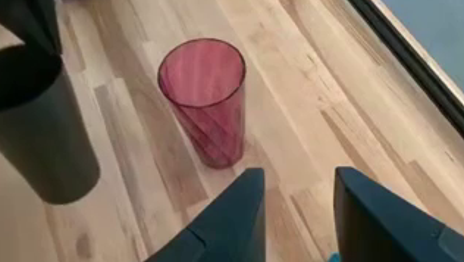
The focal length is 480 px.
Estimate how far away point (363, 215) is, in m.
0.08
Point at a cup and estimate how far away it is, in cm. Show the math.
Position in the image: (33, 127)
Edge pixels: (0, 152), (74, 94)
Size in pixels = √((74 − 0)² + (152 − 94)²) = 94 px
Actual size ≈ 7.3 cm
Distance = focal length × actual size ÷ size in pixels = 480 × 7.3 ÷ 94 = 37.3 cm
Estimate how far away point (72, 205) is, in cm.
58.3
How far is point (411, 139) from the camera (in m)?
0.61
